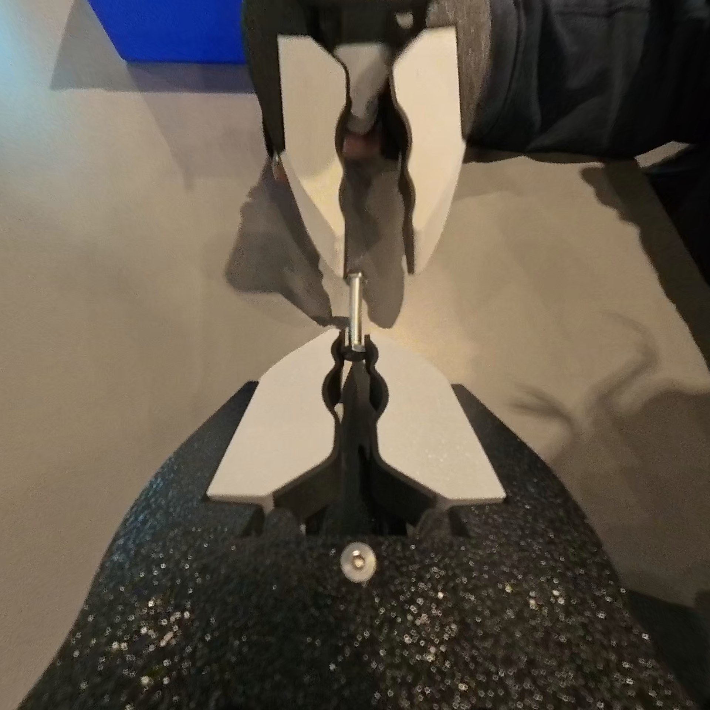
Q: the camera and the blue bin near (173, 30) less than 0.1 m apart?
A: no
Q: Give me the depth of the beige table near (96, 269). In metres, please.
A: 0.163 m
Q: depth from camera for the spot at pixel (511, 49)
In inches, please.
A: 7.1 in
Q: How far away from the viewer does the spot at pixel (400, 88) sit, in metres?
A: 0.119 m
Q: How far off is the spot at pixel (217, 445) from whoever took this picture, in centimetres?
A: 7.5 cm
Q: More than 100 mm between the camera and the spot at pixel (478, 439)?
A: no
